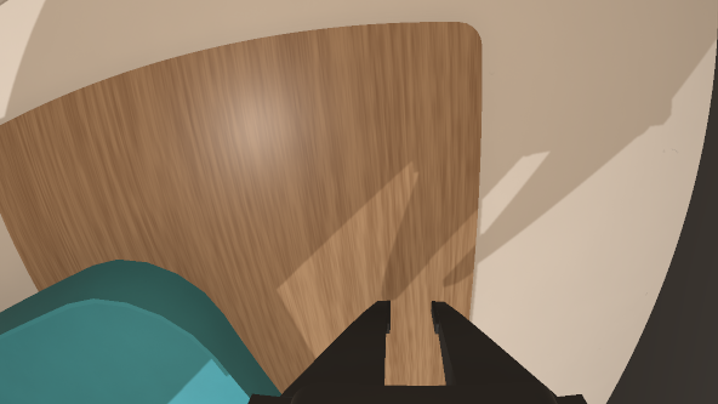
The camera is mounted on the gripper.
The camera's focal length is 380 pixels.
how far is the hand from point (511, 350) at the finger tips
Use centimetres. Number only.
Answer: 9.0
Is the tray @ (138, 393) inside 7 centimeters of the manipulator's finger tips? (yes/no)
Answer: no
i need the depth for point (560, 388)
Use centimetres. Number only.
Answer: 26.3
